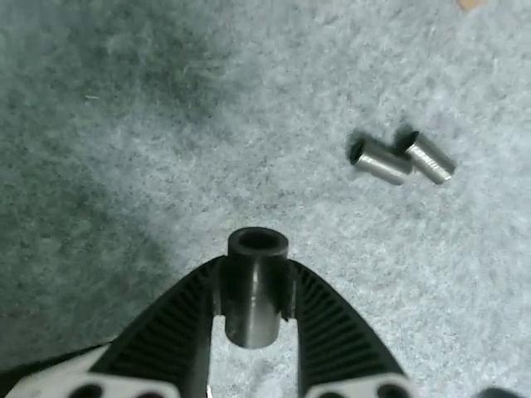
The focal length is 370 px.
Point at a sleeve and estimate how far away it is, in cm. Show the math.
Pixel: (255, 286)
Endpoints: (254, 227), (254, 348)
Size in pixels = 348 − 227 = 121 px
Physical size ≈ 3.9 cm
Depth = focal length × physical size / size in pixels = 370 × 3.9 / 121 = 11.9 cm
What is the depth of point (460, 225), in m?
0.250
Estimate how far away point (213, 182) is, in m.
0.210
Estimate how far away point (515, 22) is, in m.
0.254
